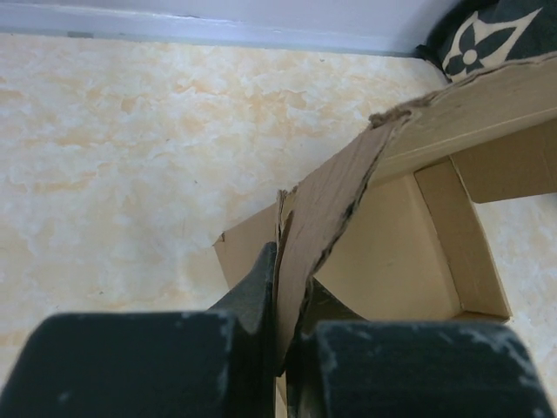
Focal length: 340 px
Question: How much farther into the scene does pixel [251, 96] lie than pixel [346, 254]?
1: 8.5 cm
2: 6.0 cm
Answer: 2: 6.0 cm

Question: How much farther into the scene does pixel [413, 269] lie than pixel [418, 348]?
1: 34.9 cm
2: 16.4 cm
3: 24.0 cm
Answer: 1: 34.9 cm

Question: Tell me how far into the scene pixel [479, 278] sits, measured from the camera.
1: 262.8 cm
2: 135.5 cm
3: 69.8 cm
4: 36.0 cm
Answer: 4: 36.0 cm

